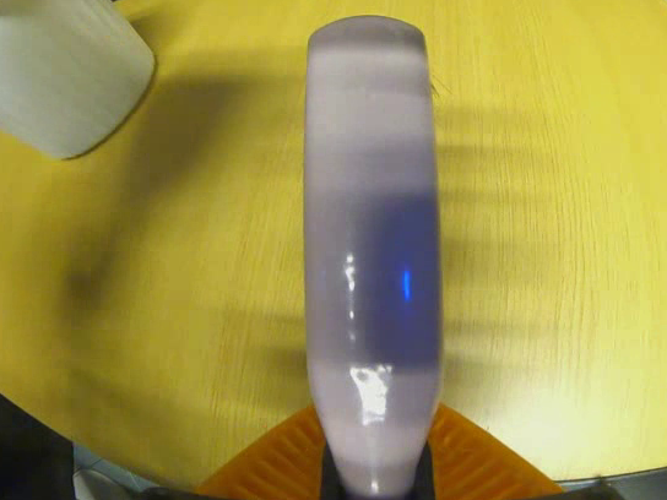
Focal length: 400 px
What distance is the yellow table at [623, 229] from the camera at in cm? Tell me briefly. Its depth is about 18.8 cm.
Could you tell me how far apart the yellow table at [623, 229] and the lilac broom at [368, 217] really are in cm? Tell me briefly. Just about 19.0 cm.
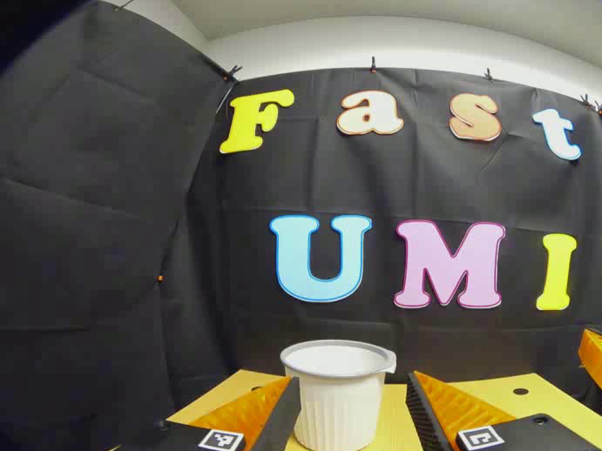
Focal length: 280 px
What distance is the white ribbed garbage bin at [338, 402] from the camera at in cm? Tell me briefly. Its depth is about 40.3 cm.
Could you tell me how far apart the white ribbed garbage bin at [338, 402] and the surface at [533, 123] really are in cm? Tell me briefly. Just about 137.9 cm.
